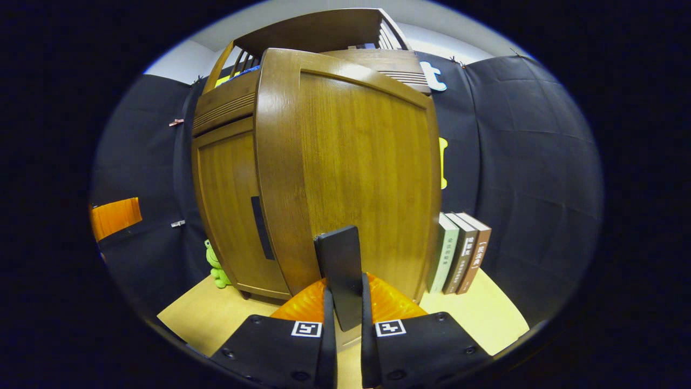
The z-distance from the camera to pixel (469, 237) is 14 inches.
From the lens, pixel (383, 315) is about 3 inches away.
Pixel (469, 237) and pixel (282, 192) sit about 18 inches from each other.
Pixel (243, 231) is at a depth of 13 inches.
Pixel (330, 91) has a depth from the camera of 5 inches.
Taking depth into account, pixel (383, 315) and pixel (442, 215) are 20 inches apart.
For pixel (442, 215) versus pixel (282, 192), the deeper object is pixel (442, 215).
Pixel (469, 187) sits 34 inches from the camera.
